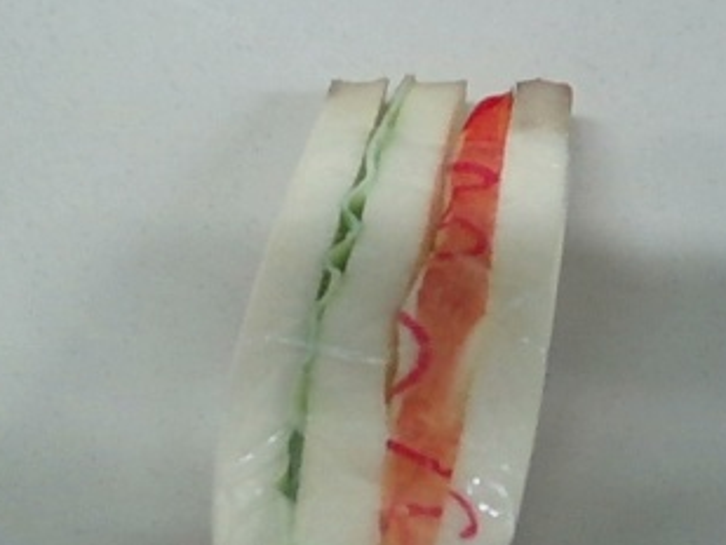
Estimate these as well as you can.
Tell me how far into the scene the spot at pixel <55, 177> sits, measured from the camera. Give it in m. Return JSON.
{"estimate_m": 0.211}
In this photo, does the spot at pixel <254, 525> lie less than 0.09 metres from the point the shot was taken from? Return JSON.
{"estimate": false}
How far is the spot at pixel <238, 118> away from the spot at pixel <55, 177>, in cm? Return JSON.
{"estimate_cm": 4.4}
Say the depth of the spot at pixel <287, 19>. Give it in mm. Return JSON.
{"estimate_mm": 199}
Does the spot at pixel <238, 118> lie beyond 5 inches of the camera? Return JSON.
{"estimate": true}
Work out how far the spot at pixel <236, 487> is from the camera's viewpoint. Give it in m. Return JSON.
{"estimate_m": 0.126}
